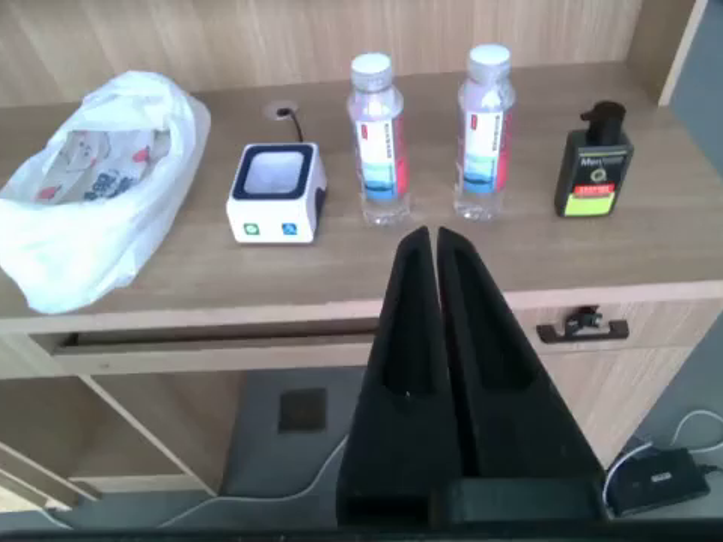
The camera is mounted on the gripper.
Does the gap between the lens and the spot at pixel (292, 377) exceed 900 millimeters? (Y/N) Y
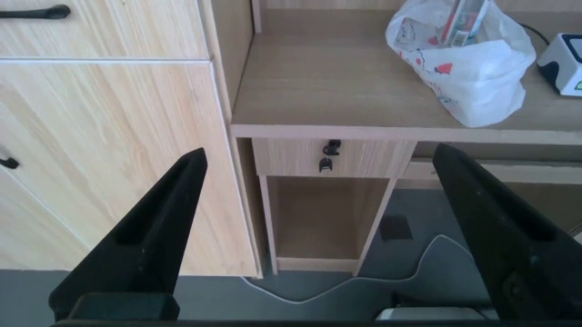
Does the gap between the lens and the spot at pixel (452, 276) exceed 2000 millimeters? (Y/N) N
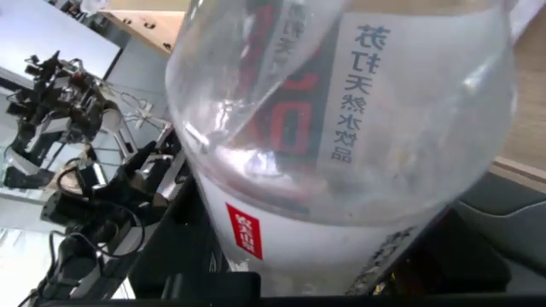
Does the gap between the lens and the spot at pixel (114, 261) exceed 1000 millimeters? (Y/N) N
